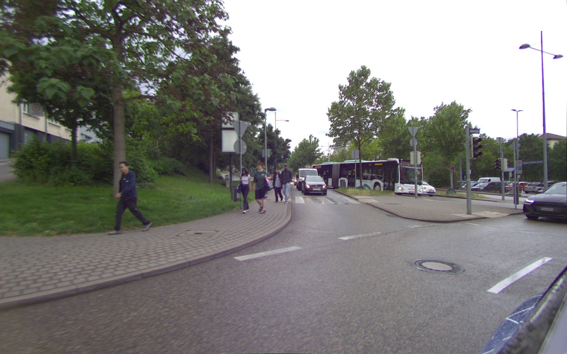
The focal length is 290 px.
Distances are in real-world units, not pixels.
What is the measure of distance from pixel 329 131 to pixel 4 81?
60.2 feet

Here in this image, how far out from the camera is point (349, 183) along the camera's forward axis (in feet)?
99.0

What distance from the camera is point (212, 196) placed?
48.2 feet

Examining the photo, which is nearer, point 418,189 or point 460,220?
point 460,220

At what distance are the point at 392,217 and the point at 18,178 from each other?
14.0 meters

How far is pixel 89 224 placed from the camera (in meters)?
7.08

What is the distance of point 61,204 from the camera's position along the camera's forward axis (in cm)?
824

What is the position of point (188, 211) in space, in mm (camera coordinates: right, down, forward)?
(-3023, 1214, 9742)

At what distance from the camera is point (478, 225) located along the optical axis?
9.11 meters

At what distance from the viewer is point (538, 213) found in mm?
10755

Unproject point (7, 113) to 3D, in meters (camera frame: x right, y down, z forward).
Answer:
(-23.07, -4.95, 24.87)

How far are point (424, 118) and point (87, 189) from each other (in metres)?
41.6

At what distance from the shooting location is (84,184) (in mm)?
12780

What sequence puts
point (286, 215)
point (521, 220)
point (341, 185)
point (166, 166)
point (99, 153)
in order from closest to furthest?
point (286, 215)
point (521, 220)
point (99, 153)
point (166, 166)
point (341, 185)

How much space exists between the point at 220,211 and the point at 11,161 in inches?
333

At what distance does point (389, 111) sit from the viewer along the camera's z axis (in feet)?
71.9

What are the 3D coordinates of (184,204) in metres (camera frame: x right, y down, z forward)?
(-3.70, 1.15, 11.37)

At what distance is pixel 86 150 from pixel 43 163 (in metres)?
4.30

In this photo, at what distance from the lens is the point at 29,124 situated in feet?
88.7

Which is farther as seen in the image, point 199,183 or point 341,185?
point 341,185

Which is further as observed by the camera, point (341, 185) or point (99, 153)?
point (341, 185)

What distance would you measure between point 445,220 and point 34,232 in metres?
11.4

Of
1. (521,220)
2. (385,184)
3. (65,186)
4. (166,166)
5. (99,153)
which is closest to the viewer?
(521,220)
